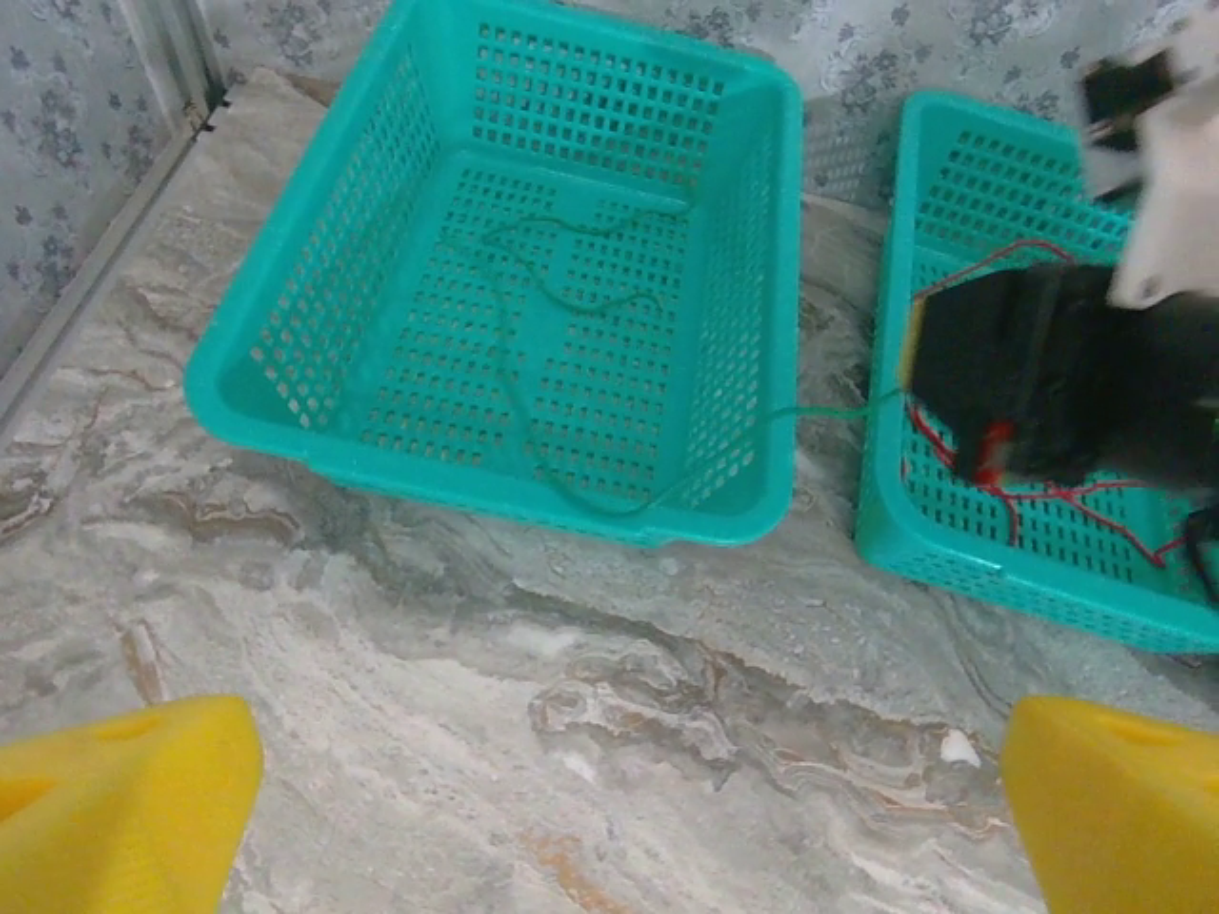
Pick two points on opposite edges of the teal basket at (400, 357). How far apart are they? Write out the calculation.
True size: about 26.1 cm
Edges: (275, 211), (797, 313)
Apparent size = sqrt((797 - 275)^2 + (313 - 211)^2) = 532 px
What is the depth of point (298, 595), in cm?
37.5
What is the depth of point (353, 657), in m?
0.365
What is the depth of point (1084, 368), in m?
0.215
